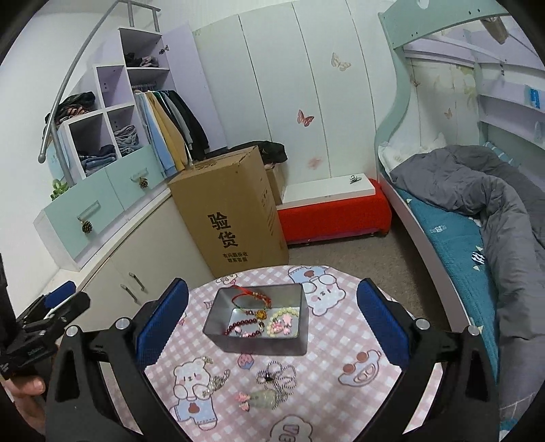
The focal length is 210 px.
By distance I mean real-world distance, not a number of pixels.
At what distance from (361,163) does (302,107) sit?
60.8 cm

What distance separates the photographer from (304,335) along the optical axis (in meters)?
0.259

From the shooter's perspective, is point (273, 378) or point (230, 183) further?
point (230, 183)

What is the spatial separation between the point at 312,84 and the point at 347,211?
0.913m

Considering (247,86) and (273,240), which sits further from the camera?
(247,86)

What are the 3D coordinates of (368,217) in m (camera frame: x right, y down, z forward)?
(0.651, -0.029, 1.311)

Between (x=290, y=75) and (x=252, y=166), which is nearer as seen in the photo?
(x=252, y=166)

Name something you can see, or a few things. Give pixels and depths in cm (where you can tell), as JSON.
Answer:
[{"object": "metal tin", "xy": [258, 343], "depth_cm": 25.3}, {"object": "round table", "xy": [340, 408]}, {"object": "bead chain", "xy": [276, 377]}, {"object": "white wardrobe doors", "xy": [290, 88], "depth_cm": 125.5}]

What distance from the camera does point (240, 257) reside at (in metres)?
1.180

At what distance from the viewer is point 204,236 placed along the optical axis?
113.3 cm

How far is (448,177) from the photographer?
0.839 meters

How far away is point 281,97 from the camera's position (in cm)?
130.0

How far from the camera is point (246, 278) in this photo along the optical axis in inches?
17.24

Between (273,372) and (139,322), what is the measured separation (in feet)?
0.865

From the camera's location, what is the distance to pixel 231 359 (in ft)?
0.924

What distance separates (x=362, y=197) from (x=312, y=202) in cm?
33.8

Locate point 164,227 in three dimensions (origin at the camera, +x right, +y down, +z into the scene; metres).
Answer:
(-0.539, 0.030, 0.967)

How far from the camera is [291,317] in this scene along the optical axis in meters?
0.324
